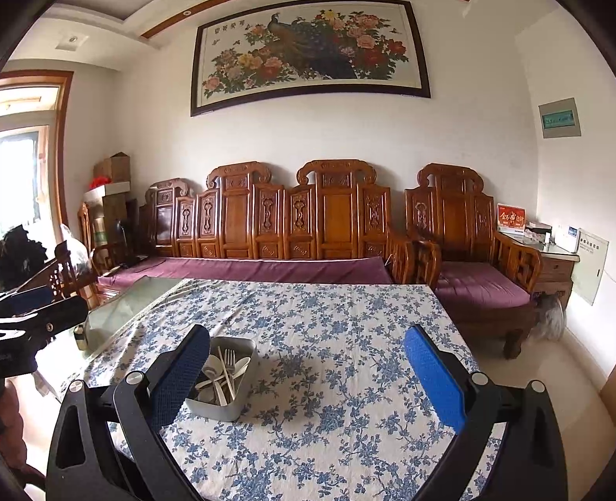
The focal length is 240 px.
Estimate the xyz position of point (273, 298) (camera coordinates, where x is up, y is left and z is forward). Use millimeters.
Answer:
(-170, 123, 831)

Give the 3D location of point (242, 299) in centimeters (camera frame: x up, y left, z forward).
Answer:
(-17.3, 23.1, 82.1)

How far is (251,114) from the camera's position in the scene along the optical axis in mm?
1513

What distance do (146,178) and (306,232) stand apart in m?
1.583

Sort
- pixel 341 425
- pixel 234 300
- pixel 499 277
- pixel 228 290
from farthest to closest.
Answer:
pixel 499 277, pixel 228 290, pixel 234 300, pixel 341 425

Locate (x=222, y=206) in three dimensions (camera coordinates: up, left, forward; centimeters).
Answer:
(32.2, 61.8, 165.5)

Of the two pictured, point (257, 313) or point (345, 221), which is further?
point (345, 221)

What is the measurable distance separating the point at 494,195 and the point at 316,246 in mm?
1383

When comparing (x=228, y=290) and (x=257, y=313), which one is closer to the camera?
(x=257, y=313)

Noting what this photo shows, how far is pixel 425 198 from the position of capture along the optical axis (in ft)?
4.652

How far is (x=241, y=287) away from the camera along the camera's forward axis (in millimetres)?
927

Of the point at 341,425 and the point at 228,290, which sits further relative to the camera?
the point at 228,290

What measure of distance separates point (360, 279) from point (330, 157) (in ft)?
2.754

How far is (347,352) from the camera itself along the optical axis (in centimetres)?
54.8

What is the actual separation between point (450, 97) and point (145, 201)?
2650mm

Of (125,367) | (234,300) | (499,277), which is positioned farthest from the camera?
(499,277)

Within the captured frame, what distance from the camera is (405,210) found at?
1465mm

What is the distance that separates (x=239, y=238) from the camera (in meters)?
1.643

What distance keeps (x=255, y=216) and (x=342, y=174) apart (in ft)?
2.120

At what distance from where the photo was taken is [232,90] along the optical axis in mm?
1460

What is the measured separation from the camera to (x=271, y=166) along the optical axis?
5.238 ft

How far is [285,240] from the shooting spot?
1.586m

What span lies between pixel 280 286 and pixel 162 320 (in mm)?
465
